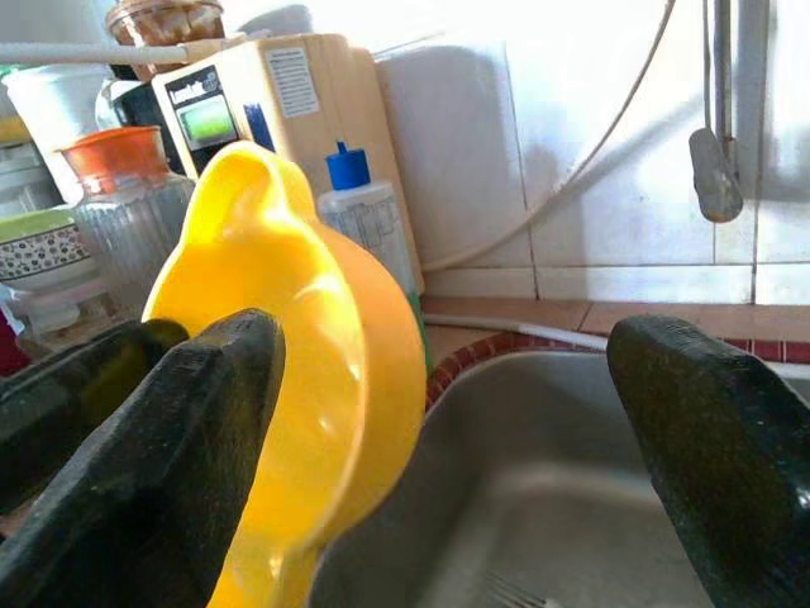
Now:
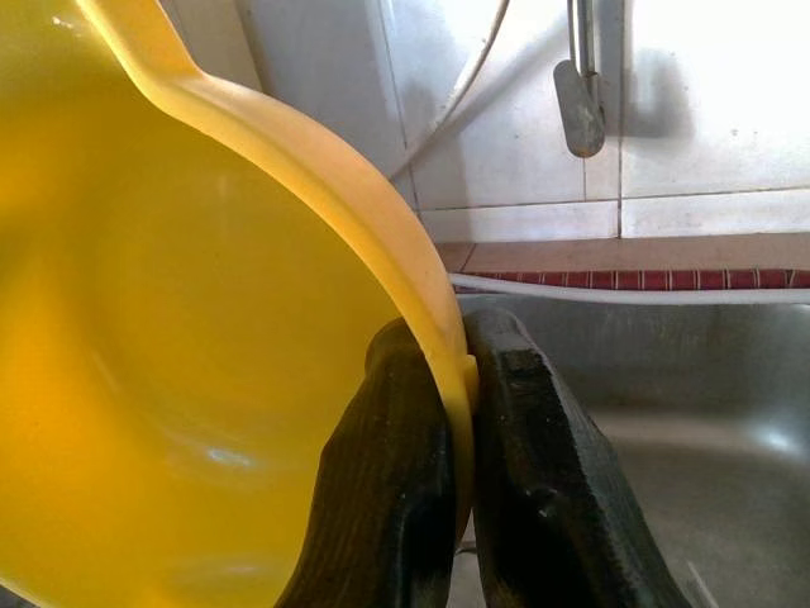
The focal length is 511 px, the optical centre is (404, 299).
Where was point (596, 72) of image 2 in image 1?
[733, 138]
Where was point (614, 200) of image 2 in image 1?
[748, 265]
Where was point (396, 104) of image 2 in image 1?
[519, 166]
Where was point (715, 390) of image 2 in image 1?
out of view
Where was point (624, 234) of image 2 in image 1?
[759, 301]
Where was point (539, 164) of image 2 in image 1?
[665, 226]
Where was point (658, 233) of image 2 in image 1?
[800, 301]
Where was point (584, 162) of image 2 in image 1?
[715, 226]
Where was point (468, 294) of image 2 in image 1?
[587, 354]
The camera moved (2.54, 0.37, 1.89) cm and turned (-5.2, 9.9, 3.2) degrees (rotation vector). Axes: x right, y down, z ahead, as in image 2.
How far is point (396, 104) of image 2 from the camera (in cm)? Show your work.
Match in image 1: (519, 166)
Lens distortion: small
With the camera's turn undone = (519, 166) rotated by (5.2, -9.9, -3.2) degrees = (422, 115)
Disparity in x = 422 − 396 = 26 px
Pixels from centre = 422 − 404 = 18 px
Depth = (focal length × move right − pixels from centre × move ahead) / disparity = (511 × 2.54 − 18 × 1.89) / 26 = (1297.94 − 34.02) / 26 = 1263.92 / 26 = 48.6 cm
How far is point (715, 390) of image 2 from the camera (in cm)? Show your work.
Match in image 1: out of view, so can't triangulate
Depth ≈ 40.6 cm
